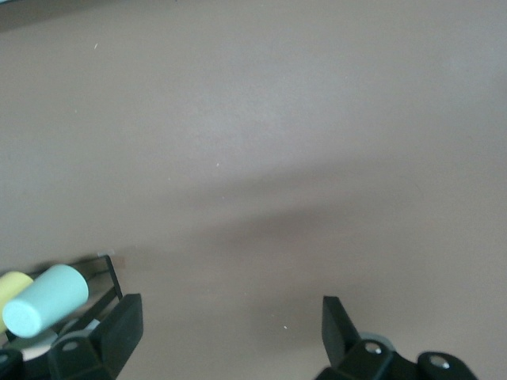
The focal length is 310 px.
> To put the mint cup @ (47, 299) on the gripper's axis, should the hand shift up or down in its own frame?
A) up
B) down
B) down
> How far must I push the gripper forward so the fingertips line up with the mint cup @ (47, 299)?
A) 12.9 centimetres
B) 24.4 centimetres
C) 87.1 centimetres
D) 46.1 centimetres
B) 24.4 centimetres
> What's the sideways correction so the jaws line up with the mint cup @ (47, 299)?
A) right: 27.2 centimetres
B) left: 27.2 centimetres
B) left: 27.2 centimetres
